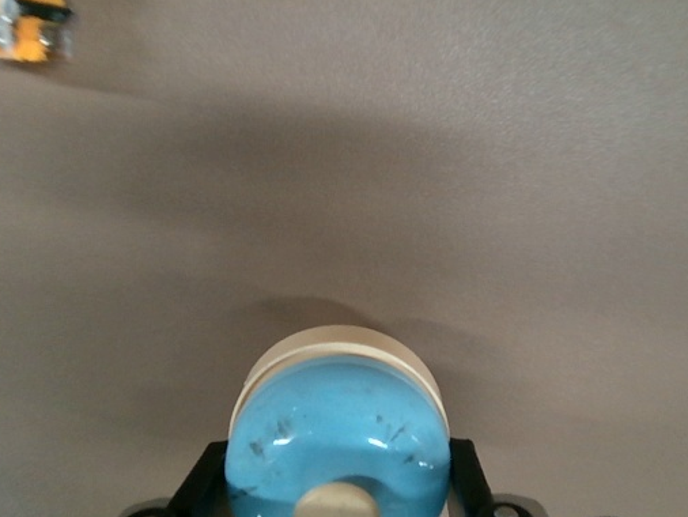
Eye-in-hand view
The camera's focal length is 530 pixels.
What's the camera's distance to point (112, 22), in mm? Number only.
=> 157
Quick one: point (533, 430) nearer the lens than point (641, 139)? Return a boolean.
=> False
Depth of point (449, 217) from the viewer, in mm? Number only.
=> 164
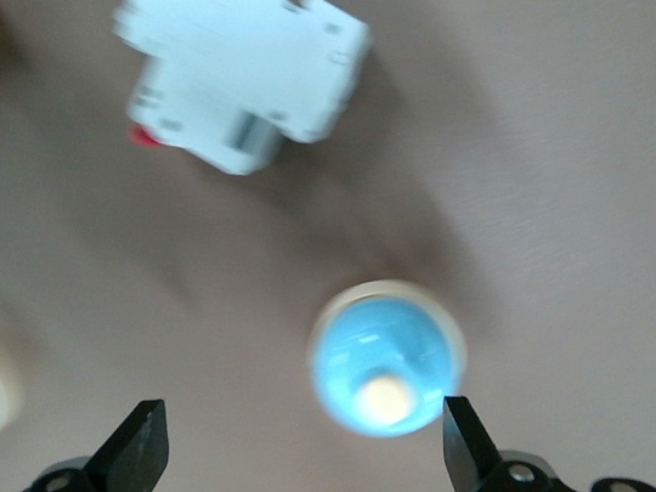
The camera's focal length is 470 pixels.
What's the camera's distance to point (317, 184), in mm? Number only.
=> 197
Quick one: point (423, 283) nearer the lens than point (374, 491)? Return a boolean.
=> True
Depth of point (633, 450) from the viewer, in mm? Number only.
=> 209
